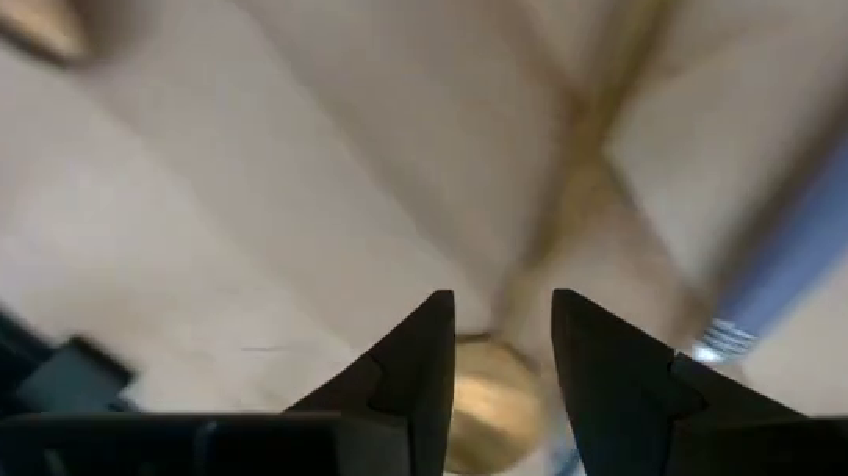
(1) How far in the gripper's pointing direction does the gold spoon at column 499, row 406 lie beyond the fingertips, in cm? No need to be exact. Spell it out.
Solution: one centimetre
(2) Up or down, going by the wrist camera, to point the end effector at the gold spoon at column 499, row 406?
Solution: down
